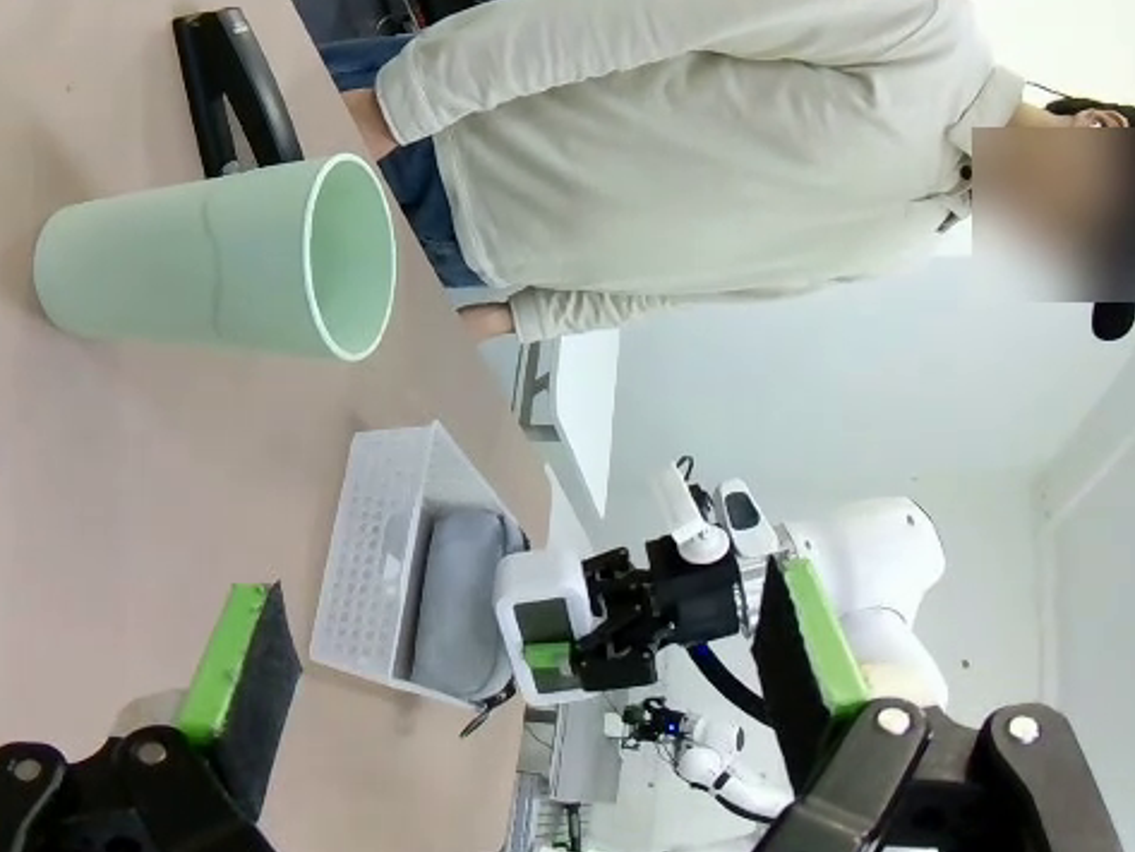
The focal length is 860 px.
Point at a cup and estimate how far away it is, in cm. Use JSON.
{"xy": [226, 255], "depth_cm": 33.3}
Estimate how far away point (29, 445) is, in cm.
37.8
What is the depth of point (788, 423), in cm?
376.3
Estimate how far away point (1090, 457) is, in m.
3.10
